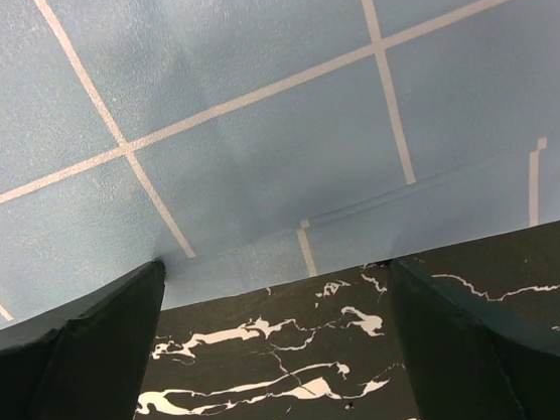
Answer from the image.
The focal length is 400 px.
Q: What's the depth to the mat at (254, 104) (cm)? Leave out the unit.
A: 12.1
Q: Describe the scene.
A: A blue-grey piece of fabric with pale grid lines lies on a black surface with white, marble-like veins. The fabric's near edge looks hemmed or folded. Two dark gripper fingers reach in from the bottom of the view.
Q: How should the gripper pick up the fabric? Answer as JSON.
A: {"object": "fabric", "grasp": "pinch the near edge between the fingers", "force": "gentle", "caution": "avoid scraping the surface below"}
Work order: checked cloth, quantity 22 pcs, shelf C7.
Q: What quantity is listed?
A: 22 pcs
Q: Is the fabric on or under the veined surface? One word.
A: On
Q: Now find how far the mat at (254, 104) is from the table at (283, 377). Use cm. Leave out the unit.
A: 12.7
